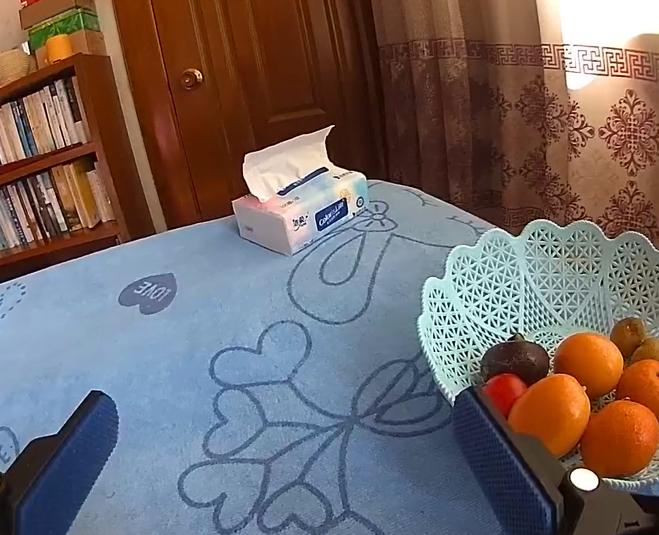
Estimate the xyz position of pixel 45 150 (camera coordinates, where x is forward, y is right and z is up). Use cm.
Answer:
(102.7, -85.2, 36.4)

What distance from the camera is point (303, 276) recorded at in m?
0.373

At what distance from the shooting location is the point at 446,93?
35.29 inches

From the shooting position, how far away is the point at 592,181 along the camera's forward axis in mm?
613

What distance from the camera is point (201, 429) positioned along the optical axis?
0.233m

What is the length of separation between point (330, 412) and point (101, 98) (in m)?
1.163

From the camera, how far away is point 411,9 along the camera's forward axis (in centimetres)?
84.9

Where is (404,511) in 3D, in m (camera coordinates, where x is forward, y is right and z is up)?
(0.175, 0.039, -0.116)

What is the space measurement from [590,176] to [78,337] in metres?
0.768

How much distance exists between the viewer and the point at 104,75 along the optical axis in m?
1.038

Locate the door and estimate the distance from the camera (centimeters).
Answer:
(262, 15), 113.3 centimeters

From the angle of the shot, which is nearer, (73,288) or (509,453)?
(509,453)

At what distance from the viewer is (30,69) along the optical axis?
0.902 meters

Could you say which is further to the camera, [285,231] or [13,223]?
[13,223]

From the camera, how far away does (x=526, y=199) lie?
37.07 inches

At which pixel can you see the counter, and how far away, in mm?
(221,369), 278 mm

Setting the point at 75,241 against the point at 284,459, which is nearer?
the point at 284,459

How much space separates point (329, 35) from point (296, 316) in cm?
116.7

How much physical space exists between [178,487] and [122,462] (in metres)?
0.044
